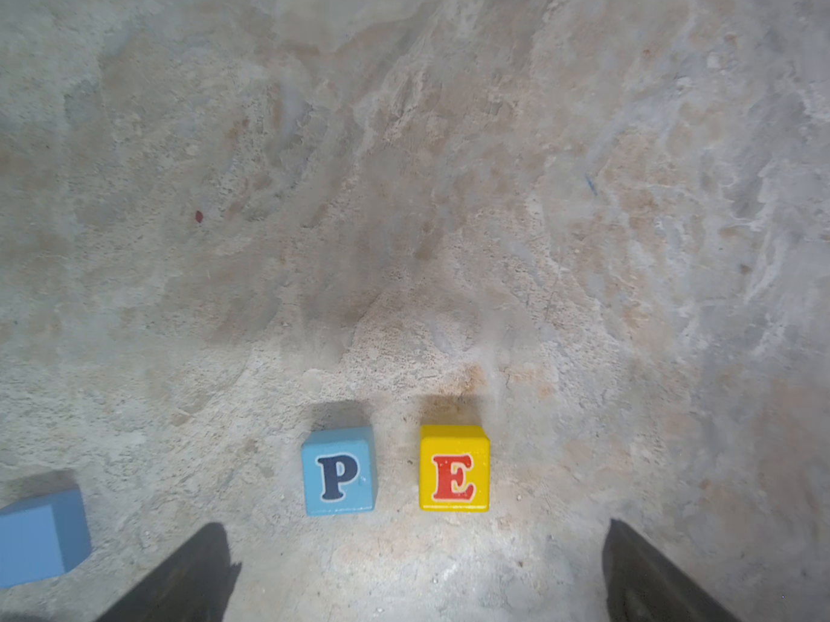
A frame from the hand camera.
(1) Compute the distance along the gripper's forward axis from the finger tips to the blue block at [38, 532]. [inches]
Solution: 1.9
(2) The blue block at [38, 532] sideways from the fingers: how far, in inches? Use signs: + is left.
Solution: +6.3
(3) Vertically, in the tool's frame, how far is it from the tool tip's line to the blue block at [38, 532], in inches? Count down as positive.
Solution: +2.7
